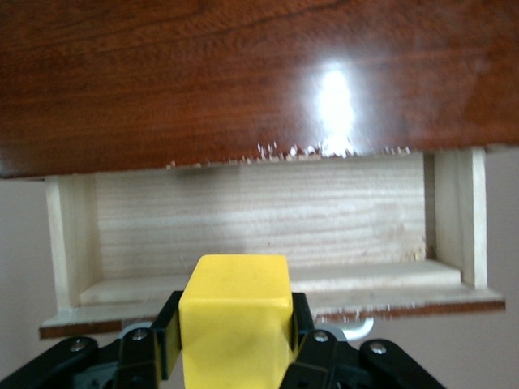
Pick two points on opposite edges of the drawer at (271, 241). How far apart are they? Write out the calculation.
Real size ≈ 32.0 cm
Opposite edges: (52, 253), (486, 230)
Size in the image = √((486 − 52)² + (253 − 230)²) = 435 px
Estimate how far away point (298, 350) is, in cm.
11.7
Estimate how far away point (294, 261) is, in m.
0.28
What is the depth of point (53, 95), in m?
0.19
